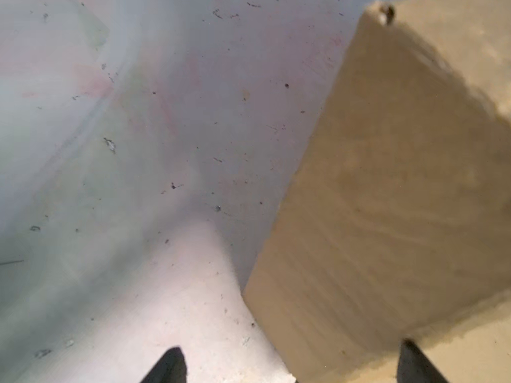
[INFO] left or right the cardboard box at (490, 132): right
